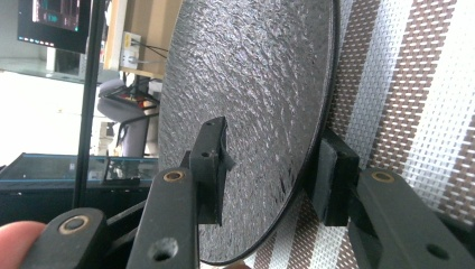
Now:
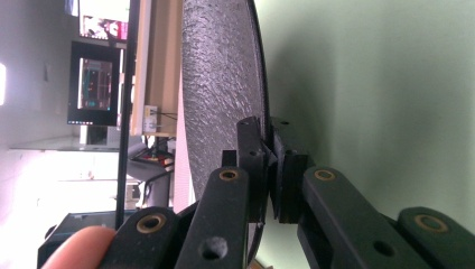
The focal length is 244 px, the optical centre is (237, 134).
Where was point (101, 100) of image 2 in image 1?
[66, 15]
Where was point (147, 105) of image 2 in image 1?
[127, 32]
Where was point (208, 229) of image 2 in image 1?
on the gripper
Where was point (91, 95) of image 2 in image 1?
[51, 6]
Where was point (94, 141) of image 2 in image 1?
[64, 69]
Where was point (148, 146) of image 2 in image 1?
[126, 84]
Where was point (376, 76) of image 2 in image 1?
out of view
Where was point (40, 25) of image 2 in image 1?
out of view
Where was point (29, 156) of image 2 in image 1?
out of view
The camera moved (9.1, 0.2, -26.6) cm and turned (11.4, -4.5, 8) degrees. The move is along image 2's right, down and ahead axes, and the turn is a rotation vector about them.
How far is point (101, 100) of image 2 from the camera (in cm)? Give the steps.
Match in image 1: (66, 15)
Lens distortion: small
Without the rotation = (66, 15) rotated by (-11.4, 4.5, -8) degrees = (92, 95)
Shift in x = 92 - 101 = -9 px, too small to triangulate
Depth ≈ 185.2 cm
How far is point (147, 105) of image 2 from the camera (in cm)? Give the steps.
Match in image 1: (127, 32)
Lens distortion: small
Without the rotation = (127, 32) rotated by (-11.4, 4.5, -8) degrees = (146, 101)
Shift in y = 101 - 105 = -4 px, too small to triangulate
Depth ≈ 161.2 cm
